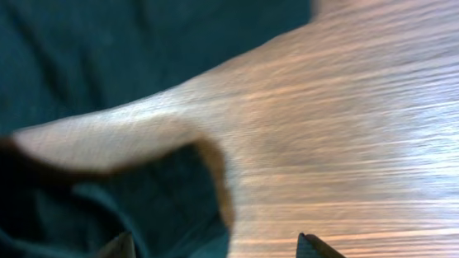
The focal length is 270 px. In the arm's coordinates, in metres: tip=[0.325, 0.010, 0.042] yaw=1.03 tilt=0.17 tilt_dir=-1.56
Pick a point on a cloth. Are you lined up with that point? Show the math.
Cloth: pixel (63, 58)
Where the gripper would land: (237, 162)
Error right in the image ≈ -0.086 m
Error up in the image ≈ 0.051 m
Image right, in the arm's axes = (cos(yaw), sin(yaw)) = (cos(1.03), sin(1.03)) = (0.515, 0.857)
Image up, in the arm's axes = (-sin(yaw), cos(yaw)) = (-0.857, 0.515)
Move = error right * image right + error up * image up = -0.086 * (0.515, 0.857) + 0.051 * (-0.857, 0.515) = (-0.088, -0.047) m
Target = tip + move = (0.325, 0.010) + (-0.088, -0.047) = (0.237, -0.037) m
Distance to move = sqrt((-0.088)^2 + (-0.047)^2) = 0.100 m
Lined up (within 0.02 m)? 0.100 >= 0.02, so no
